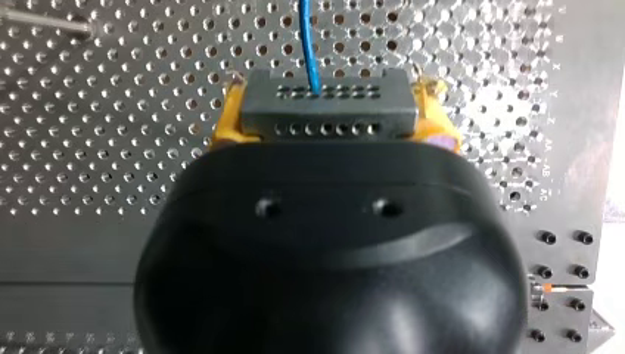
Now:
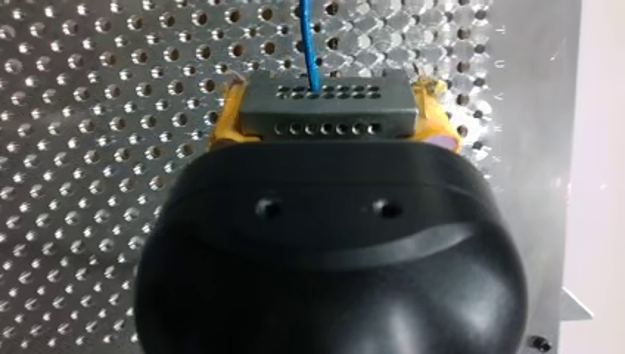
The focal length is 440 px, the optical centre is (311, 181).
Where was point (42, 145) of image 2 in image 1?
[170, 40]
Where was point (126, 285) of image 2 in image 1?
hidden
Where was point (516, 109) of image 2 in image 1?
[578, 24]
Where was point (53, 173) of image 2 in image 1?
[178, 65]
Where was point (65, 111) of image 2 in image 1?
[192, 11]
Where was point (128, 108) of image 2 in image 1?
[244, 10]
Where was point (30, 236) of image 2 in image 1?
[154, 119]
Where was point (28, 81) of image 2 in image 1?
out of view
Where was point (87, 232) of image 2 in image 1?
[201, 117]
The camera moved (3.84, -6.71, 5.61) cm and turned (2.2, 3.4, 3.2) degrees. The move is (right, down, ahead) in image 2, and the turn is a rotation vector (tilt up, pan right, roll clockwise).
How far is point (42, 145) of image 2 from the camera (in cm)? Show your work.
In image 1: (170, 40)
Lens distortion: small
Without the rotation = (170, 40) rotated by (-2.2, -3.4, -3.2) degrees = (135, 64)
Parallax in x = 135 - 42 = 93 px
Pixels from centre = 135 - 311 = -176 px
Depth = (focal length * move right - pixels from centre * move ahead) / parallax = (440 * 3.84 - (-176) * 5.61) / 93 = (1689.6 - (-987.36)) / 93 = 2676.96 / 93 = 28.8 cm
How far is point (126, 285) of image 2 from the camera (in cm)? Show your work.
In image 1: hidden, so can't triangulate
Depth ≈ 30.8 cm
